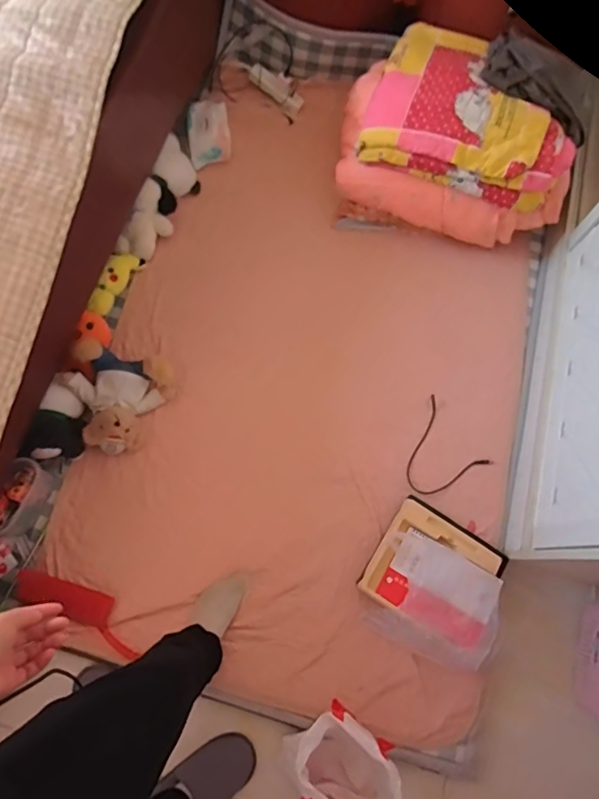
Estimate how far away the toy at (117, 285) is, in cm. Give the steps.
Edges: (132, 254), (90, 312)
True size: about 19.6 cm
Size in the image = sqrt((132 - 90)^2 + (312 - 254)^2) = 72 px
Focal length: about 500 px
Distance from the camera = focal length * true size / size in the image = 500 * 19.6 / 72 = 136.1 cm
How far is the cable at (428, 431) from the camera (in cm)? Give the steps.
Edges: (431, 395), (492, 464)
True size: about 24.2 cm
Size in the image = sqrt((492 - 431)^2 + (464 - 395)^2) = 92 px
Distance from the camera = focal length * true size / size in the image = 500 * 24.2 / 92 = 131.5 cm
